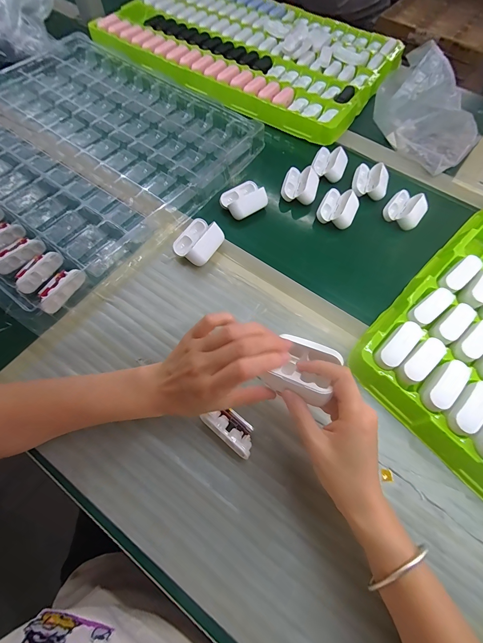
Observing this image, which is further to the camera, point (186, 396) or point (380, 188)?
point (380, 188)

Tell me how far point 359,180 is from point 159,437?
48.2cm

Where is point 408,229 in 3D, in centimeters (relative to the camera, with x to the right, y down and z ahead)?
(25.8, -14.1, 42.9)

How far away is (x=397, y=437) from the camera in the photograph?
300 mm

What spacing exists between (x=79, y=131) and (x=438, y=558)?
0.76 metres

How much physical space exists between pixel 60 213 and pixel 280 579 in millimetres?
511

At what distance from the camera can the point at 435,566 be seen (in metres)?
0.26

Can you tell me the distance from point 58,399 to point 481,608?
420 millimetres

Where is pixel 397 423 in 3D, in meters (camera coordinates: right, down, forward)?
(0.172, 0.113, 0.307)

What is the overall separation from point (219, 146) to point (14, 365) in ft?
1.44

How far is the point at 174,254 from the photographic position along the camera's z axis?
0.38 m

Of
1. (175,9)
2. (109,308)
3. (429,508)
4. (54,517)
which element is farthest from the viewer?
(54,517)

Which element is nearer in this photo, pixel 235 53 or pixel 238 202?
pixel 238 202

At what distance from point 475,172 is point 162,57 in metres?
0.64

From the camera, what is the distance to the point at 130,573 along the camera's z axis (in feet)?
1.16

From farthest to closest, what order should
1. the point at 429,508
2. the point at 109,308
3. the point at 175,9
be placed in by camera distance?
the point at 175,9 → the point at 109,308 → the point at 429,508

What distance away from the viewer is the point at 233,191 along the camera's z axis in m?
0.43

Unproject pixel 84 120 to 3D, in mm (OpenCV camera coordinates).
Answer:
(-278, -356, 492)

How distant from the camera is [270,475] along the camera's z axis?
27.6 cm

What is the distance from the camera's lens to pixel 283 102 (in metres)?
0.52

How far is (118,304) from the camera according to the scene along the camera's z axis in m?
0.35

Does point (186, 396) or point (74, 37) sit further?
point (74, 37)

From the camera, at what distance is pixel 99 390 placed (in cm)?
26.4
